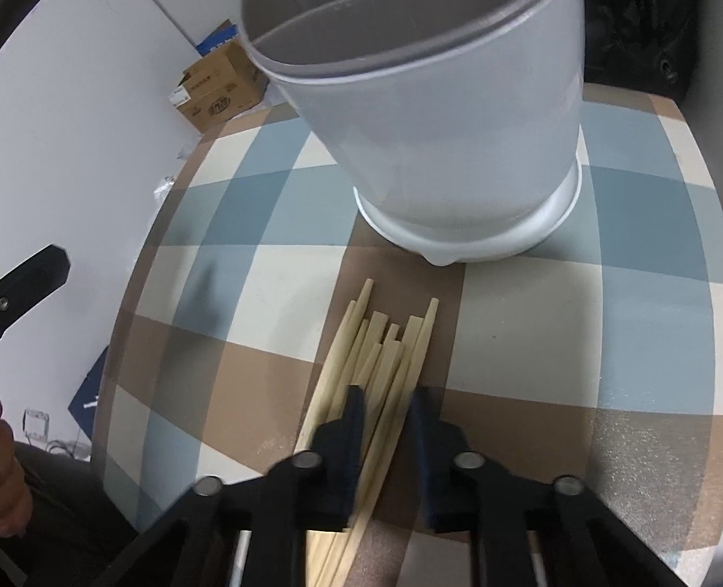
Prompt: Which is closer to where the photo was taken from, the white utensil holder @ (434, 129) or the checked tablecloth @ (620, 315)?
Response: white utensil holder

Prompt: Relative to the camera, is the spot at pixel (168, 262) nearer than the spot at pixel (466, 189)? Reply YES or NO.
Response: NO

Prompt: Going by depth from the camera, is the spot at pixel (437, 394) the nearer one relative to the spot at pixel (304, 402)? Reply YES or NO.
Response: YES

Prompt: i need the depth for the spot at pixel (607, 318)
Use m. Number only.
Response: 0.107

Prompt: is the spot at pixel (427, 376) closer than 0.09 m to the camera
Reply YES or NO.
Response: NO

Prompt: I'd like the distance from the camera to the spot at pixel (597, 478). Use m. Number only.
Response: 0.085

